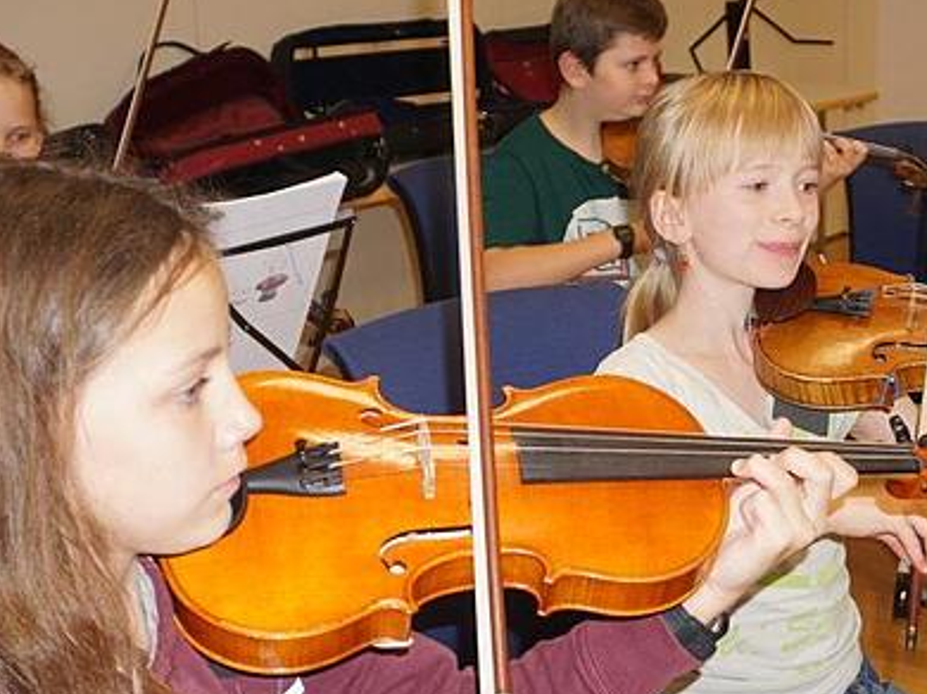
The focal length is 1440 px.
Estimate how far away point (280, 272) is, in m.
2.141
